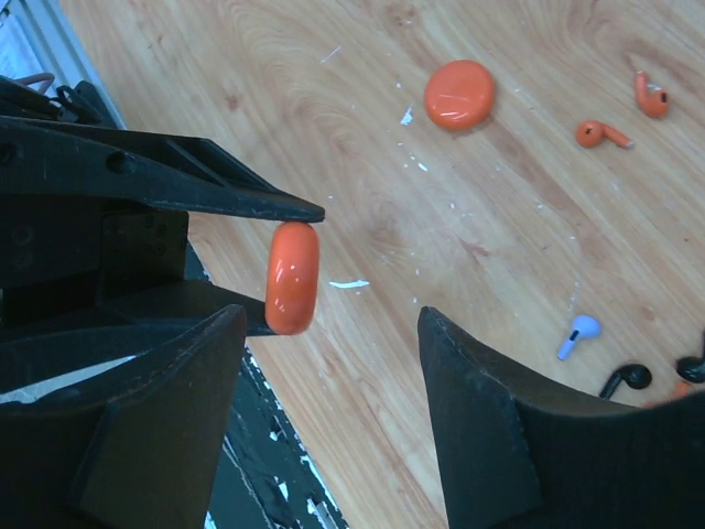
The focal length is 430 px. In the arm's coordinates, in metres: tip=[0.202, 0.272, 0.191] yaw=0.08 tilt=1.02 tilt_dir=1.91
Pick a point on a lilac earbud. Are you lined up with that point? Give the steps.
Lilac earbud: at (586, 327)
Where the gripper would land, going straight down: (435, 311)
Gap right in the image ≈ 0.096 m
Gap up in the image ≈ -0.009 m
Image right, in the arm's axes = (cos(yaw), sin(yaw)) = (cos(0.08), sin(0.08)) = (0.997, 0.080)
Image up, in the arm's axes = (-sin(yaw), cos(yaw)) = (-0.080, 0.997)
Move = gap right × image right + gap up × image up = 0.096 × (0.997, 0.080) + (-0.009) × (-0.080, 0.997) = (0.096, -0.001) m
Target = tip + move = (0.202, 0.272) + (0.096, -0.001) = (0.298, 0.271) m
Length of the move = √(0.096² + (-0.001)²) = 0.096 m
Lined up (within 0.02 m)? 0.096 ≥ 0.02, so no
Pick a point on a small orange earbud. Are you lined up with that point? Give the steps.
Small orange earbud: at (652, 98)
Where the gripper would land, going straight down: (435, 311)
Gap right in the image ≈ 0.138 m
Gap up in the image ≈ 0.130 m
Image right, in the arm's axes = (cos(yaw), sin(yaw)) = (cos(0.08), sin(0.08)) = (0.997, 0.080)
Image up, in the arm's axes = (-sin(yaw), cos(yaw)) = (-0.080, 0.997)
Move = gap right × image right + gap up × image up = 0.138 × (0.997, 0.080) + 0.130 × (-0.080, 0.997) = (0.127, 0.141) m
Target = tip + move = (0.202, 0.272) + (0.127, 0.141) = (0.329, 0.413) m
Length of the move = √(0.127² + 0.141²) = 0.190 m
Lined up (within 0.02 m)? 0.190 ≥ 0.02, so no
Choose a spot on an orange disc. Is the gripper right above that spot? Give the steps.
Orange disc: at (458, 96)
Where the gripper would land, going straight down: (435, 311)
Gap right in the image ≈ 0.024 m
Gap up in the image ≈ 0.149 m
Image right, in the arm's axes = (cos(yaw), sin(yaw)) = (cos(0.08), sin(0.08)) = (0.997, 0.080)
Image up, in the arm's axes = (-sin(yaw), cos(yaw)) = (-0.080, 0.997)
Move = gap right × image right + gap up × image up = 0.024 × (0.997, 0.080) + 0.149 × (-0.080, 0.997) = (0.012, 0.150) m
Target = tip + move = (0.202, 0.272) + (0.012, 0.150) = (0.214, 0.422) m
Length of the move = √(0.012² + 0.150²) = 0.150 m
Lined up (within 0.02 m)? 0.150 ≥ 0.02, so no
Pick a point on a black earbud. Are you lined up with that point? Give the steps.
Black earbud: at (637, 377)
Where the gripper would land, going straight down: (435, 311)
Gap right in the image ≈ 0.122 m
Gap up in the image ≈ -0.038 m
Image right, in the arm's axes = (cos(yaw), sin(yaw)) = (cos(0.08), sin(0.08)) = (0.997, 0.080)
Image up, in the arm's axes = (-sin(yaw), cos(yaw)) = (-0.080, 0.997)
Move = gap right × image right + gap up × image up = 0.122 × (0.997, 0.080) + (-0.038) × (-0.080, 0.997) = (0.125, -0.028) m
Target = tip + move = (0.202, 0.272) + (0.125, -0.028) = (0.327, 0.244) m
Length of the move = √(0.125² + (-0.028)²) = 0.128 m
Lined up (within 0.02 m)? 0.128 ≥ 0.02, so no
